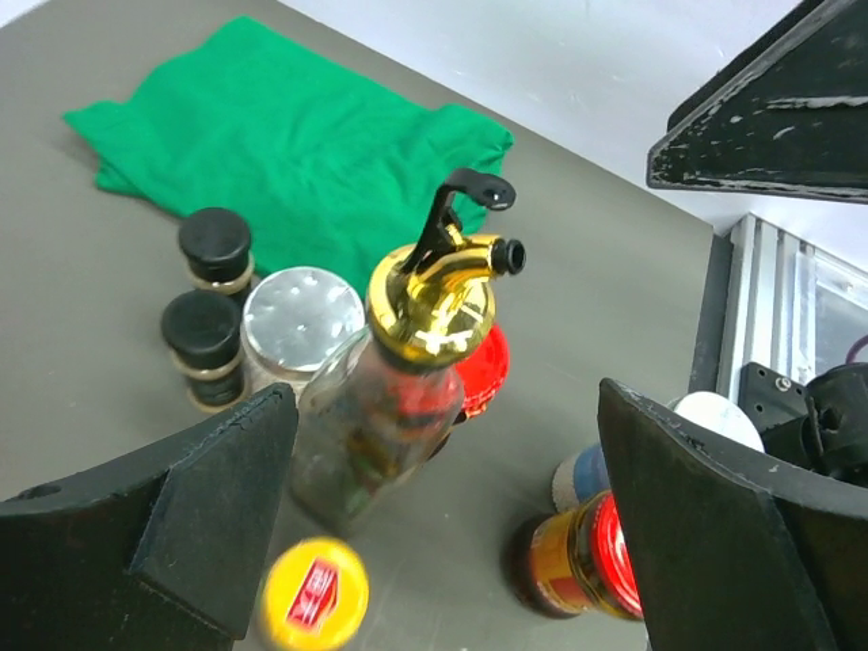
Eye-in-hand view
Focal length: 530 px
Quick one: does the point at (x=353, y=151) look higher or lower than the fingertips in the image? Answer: higher
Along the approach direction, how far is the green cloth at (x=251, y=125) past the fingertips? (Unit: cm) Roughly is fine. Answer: ~36 centimeters
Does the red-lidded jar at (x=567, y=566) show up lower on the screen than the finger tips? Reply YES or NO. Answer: YES
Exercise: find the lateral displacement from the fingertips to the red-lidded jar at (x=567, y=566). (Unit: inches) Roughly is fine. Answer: right 3 inches
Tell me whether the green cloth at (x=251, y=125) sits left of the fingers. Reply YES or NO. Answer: YES
